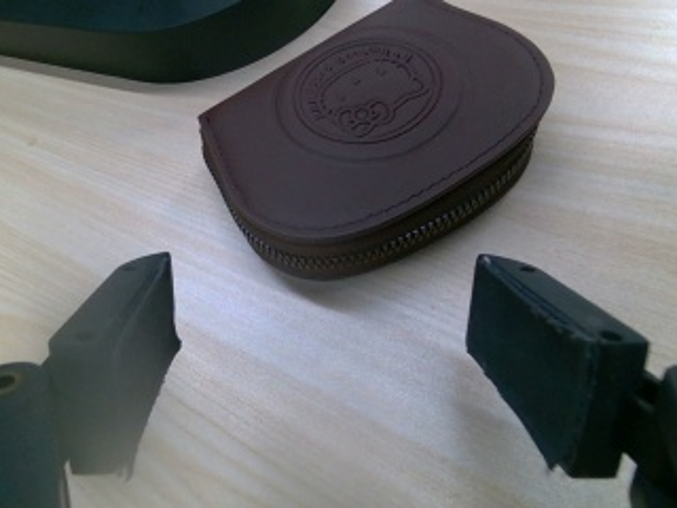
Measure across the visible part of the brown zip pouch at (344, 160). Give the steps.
Physical size ~ 10.7 cm
Edge pixels: (239, 223), (536, 48)
Apparent size = sqrt((536 - 239)**2 + (223 - 48)**2) = 345 px
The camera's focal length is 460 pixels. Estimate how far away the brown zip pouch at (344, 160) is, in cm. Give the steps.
Depth = focal length * physical size / apparent size = 460 * 10.7 / 345 = 14.3 cm
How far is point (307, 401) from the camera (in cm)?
13.3
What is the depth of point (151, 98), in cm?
22.2
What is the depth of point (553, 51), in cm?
17.1
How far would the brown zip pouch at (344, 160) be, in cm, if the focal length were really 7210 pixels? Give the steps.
Depth = focal length * physical size / apparent size = 7210 * 10.7 / 345 = 223.6 cm
